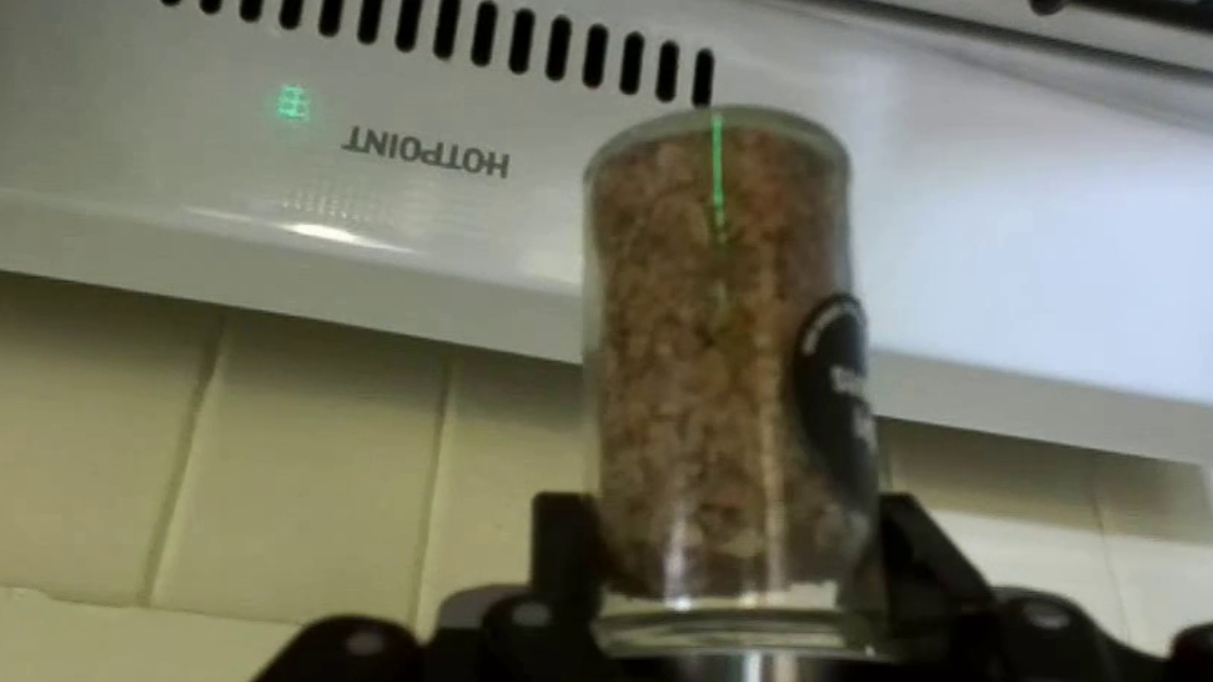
The width of the slim jar is 3.9 centimeters.
The slim jar has a depth from the camera of 14.9 centimeters.
